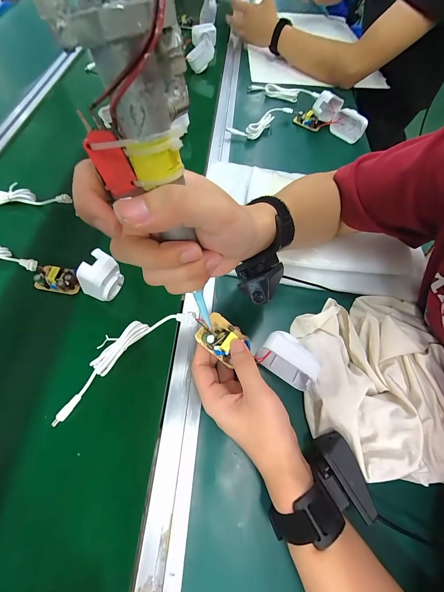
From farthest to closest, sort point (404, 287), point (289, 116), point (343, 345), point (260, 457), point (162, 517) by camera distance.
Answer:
point (289, 116) → point (404, 287) → point (343, 345) → point (162, 517) → point (260, 457)

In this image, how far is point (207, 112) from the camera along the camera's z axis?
776 mm

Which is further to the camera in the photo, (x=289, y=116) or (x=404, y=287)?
(x=289, y=116)

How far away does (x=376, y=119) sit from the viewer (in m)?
0.79

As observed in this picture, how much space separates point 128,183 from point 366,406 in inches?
11.51

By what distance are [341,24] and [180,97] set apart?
49.15 inches

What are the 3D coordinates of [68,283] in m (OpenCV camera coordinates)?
(-0.214, -0.018, 0.349)

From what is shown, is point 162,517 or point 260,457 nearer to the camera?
point 260,457

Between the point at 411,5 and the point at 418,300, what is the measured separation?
2.321ft

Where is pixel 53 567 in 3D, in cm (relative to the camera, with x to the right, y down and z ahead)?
(-16.4, 26.4, 24.3)

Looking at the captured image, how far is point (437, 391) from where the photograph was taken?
0.27 metres

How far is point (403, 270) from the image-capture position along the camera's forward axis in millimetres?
357

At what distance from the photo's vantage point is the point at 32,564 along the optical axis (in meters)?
0.24

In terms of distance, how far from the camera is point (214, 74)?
29.14 inches

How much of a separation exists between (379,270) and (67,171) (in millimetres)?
712

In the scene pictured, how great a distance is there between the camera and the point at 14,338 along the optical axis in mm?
422

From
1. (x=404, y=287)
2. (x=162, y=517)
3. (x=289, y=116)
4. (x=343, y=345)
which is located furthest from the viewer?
(x=289, y=116)

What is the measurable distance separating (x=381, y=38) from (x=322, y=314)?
74.5cm

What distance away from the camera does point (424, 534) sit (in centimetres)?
24.7

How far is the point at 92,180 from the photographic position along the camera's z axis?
0.437 ft

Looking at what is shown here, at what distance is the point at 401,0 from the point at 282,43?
26.3 centimetres

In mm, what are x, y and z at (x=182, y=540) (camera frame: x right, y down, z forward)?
(-37, 231, 235)

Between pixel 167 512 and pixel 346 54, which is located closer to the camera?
pixel 167 512
